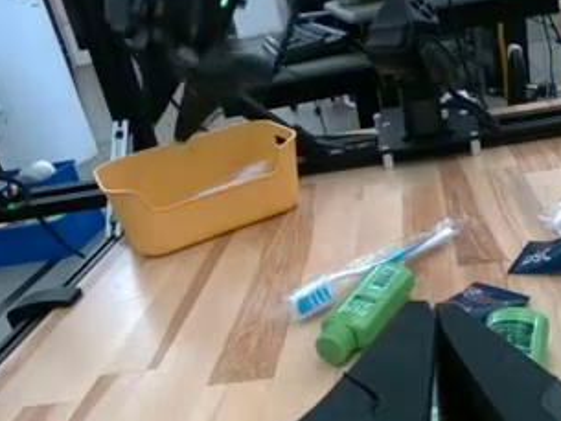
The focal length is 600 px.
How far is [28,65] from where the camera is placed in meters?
3.60

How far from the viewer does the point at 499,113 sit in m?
0.79

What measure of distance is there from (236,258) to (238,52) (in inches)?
7.57

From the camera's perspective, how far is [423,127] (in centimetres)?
73.1

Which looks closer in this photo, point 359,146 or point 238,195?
point 238,195

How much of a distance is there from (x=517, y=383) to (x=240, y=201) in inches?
22.76

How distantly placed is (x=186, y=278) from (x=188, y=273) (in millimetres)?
13

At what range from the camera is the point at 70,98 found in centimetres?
366.8

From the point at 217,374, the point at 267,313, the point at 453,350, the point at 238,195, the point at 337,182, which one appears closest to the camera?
the point at 453,350

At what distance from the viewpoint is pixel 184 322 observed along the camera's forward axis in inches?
19.50

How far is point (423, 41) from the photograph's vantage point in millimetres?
676

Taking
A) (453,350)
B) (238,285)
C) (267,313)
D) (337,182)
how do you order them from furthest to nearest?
(337,182) → (238,285) → (267,313) → (453,350)

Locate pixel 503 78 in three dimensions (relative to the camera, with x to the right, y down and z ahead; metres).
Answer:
(0.701, -0.419, 1.801)

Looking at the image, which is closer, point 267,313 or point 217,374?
point 217,374

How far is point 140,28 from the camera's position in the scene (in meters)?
0.57

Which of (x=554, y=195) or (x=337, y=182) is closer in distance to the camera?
(x=554, y=195)

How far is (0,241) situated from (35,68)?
1059 millimetres

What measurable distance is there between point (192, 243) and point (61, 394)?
22.4cm

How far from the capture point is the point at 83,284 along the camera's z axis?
61.8cm

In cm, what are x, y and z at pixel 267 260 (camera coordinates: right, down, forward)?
(-1.0, 4.7, 56.8)

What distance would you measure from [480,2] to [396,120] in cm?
54.0

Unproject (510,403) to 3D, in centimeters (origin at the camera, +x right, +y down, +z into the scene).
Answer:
(2.6, 2.2, 6.4)

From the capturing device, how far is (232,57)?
1.750 ft
